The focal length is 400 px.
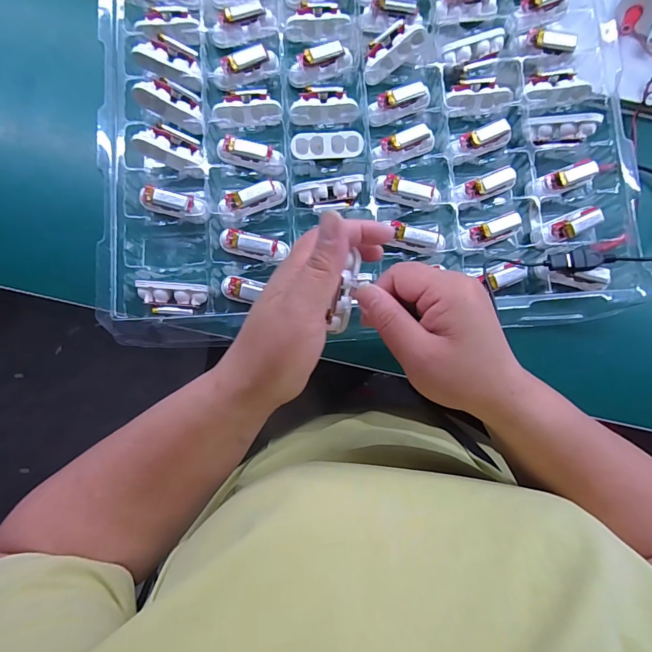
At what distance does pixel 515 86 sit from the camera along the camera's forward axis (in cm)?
35.8

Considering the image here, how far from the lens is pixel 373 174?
36.1 centimetres

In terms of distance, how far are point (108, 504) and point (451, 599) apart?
0.197m

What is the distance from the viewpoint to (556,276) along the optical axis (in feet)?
1.176

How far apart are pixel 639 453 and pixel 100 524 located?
0.366m

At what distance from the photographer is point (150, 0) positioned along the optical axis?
36.9 centimetres

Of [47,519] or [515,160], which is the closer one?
[47,519]

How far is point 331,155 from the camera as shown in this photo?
35.7 centimetres

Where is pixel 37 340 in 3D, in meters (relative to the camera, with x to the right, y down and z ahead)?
(-0.743, 0.037, 1.020)

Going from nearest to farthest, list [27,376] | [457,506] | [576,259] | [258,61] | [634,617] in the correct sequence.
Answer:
[634,617], [457,506], [576,259], [258,61], [27,376]

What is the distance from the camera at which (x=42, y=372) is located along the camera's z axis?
1032 millimetres

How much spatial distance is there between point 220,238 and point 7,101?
24.3 centimetres

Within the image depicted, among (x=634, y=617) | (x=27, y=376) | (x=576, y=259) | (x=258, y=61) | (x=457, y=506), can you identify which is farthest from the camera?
(x=27, y=376)

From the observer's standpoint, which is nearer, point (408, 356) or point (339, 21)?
point (408, 356)

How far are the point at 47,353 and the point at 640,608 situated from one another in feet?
3.976

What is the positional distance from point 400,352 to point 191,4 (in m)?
0.387

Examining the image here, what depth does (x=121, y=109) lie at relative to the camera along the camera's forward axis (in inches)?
13.56

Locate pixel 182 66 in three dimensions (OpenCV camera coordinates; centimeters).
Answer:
(-13.0, -23.7, 36.1)

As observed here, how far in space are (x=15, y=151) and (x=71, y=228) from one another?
86mm

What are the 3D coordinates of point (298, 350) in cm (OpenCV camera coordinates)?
(-1.5, 1.3, 21.1)

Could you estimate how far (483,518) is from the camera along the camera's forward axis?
0.749 feet

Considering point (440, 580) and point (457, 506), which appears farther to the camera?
point (457, 506)

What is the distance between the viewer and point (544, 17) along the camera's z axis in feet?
1.232
